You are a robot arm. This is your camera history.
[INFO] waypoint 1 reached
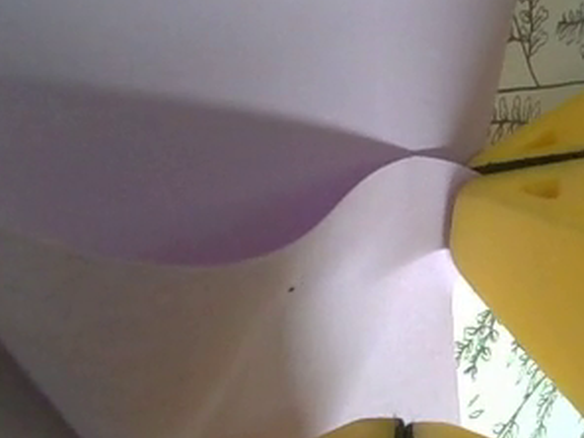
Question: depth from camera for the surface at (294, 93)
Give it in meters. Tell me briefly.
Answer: That's 0.086 m.

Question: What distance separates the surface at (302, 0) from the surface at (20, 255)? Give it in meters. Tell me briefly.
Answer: About 0.039 m, straight-line.

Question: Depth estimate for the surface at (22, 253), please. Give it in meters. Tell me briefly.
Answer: 0.069 m or so.

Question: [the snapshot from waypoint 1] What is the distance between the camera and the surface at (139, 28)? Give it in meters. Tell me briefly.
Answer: 0.070 m, roughly.

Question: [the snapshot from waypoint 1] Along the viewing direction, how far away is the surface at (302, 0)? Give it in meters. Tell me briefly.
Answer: Approximately 0.083 m.

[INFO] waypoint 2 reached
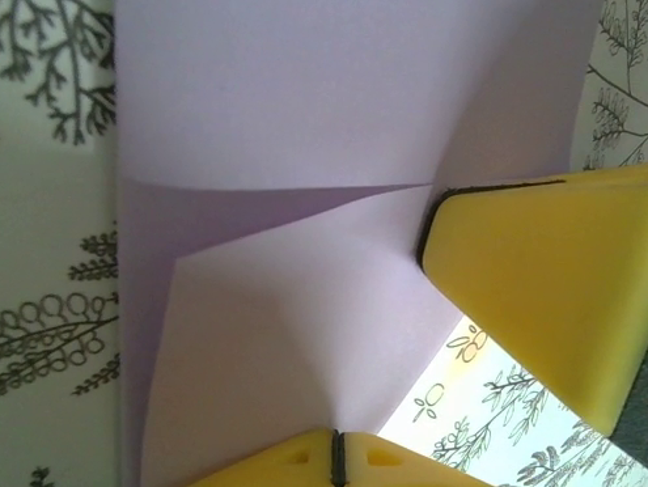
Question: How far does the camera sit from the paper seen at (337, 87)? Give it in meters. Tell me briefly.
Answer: The camera is 0.072 m from the paper seen at (337, 87).

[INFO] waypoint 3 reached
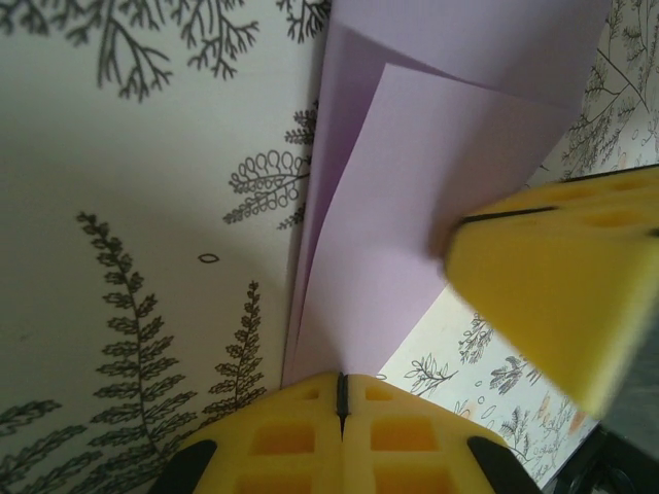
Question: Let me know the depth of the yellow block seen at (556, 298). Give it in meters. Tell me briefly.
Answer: Approximately 0.073 m.

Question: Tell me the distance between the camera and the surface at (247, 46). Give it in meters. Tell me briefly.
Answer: Close to 0.057 m.

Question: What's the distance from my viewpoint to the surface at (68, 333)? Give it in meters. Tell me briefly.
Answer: I'd say 0.054 m.

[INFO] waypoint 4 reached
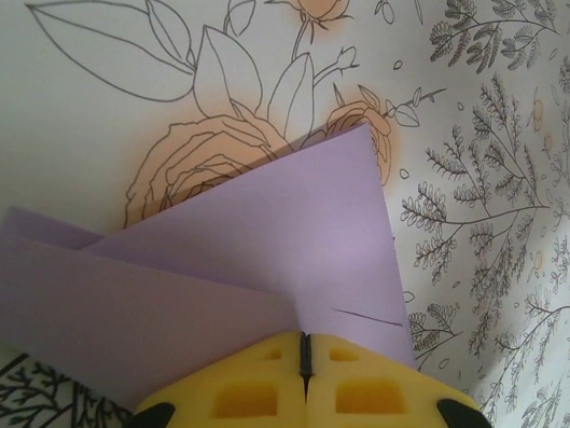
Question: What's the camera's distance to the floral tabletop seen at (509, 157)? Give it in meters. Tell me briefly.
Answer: It's 0.163 m away.

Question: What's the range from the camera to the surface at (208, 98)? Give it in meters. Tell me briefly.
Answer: Its depth is about 0.077 m.

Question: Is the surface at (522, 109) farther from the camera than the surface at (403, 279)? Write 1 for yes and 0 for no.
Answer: 1

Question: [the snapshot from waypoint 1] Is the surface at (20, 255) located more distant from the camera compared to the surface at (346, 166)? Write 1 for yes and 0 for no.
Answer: 0

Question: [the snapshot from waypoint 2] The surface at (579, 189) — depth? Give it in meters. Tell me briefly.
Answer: 0.070 m, roughly.

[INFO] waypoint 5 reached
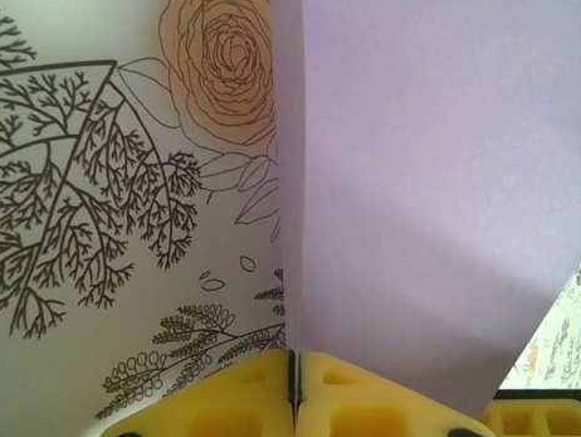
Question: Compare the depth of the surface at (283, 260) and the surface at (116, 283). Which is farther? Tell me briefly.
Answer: That's the surface at (283, 260).

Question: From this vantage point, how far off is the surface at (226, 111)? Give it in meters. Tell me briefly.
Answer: The camera is 0.104 m from the surface at (226, 111).

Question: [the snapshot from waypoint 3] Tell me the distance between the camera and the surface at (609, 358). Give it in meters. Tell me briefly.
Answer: Estimated at 0.068 m.

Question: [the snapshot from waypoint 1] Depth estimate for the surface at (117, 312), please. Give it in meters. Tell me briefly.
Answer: I'd say 0.077 m.

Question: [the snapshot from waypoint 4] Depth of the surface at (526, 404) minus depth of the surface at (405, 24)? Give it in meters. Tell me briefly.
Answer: My estimate is 0.088 m.

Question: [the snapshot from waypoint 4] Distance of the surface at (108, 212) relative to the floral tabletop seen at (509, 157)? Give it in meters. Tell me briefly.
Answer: About 0.152 m apart.

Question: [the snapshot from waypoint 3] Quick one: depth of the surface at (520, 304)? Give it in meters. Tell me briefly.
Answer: Estimated at 0.078 m.

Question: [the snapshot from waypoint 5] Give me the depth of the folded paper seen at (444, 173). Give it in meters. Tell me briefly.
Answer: Maybe 0.106 m.

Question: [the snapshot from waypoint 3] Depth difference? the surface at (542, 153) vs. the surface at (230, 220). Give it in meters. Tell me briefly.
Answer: By about 0.061 m.

